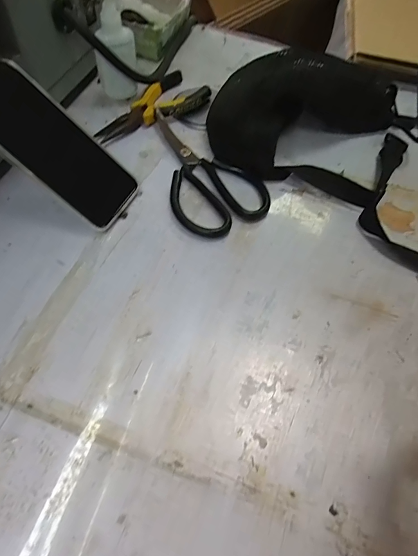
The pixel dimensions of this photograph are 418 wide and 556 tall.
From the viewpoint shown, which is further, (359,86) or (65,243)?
(359,86)

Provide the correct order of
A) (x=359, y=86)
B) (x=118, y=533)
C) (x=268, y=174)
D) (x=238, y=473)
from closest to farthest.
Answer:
(x=118, y=533)
(x=238, y=473)
(x=268, y=174)
(x=359, y=86)

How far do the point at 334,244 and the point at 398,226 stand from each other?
0.077m

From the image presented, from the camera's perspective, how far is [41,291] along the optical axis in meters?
0.328

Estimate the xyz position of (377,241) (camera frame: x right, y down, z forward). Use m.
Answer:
(0.174, -0.038, 0.376)

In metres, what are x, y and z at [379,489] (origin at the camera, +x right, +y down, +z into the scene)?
(0.123, 0.153, 0.264)

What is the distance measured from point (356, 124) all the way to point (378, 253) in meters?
0.193

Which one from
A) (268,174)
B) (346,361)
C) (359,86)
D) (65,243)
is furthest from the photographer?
(359,86)

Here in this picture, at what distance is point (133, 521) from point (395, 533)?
17.8 centimetres

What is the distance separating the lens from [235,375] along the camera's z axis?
0.300 m

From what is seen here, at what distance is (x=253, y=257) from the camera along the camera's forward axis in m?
0.360

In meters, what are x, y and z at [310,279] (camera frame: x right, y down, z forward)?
(0.099, 0.002, 0.354)

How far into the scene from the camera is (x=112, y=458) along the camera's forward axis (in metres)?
0.264

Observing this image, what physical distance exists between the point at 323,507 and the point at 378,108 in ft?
1.466

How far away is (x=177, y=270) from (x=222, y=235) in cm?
6.2

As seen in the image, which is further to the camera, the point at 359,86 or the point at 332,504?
the point at 359,86

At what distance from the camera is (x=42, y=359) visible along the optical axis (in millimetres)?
296

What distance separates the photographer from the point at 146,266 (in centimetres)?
34.8

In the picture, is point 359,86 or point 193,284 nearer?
point 193,284

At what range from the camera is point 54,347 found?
0.301 m

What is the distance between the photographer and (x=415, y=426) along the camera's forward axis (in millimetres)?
286

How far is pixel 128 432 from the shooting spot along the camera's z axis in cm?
27.2

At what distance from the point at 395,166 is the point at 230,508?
1.328 ft
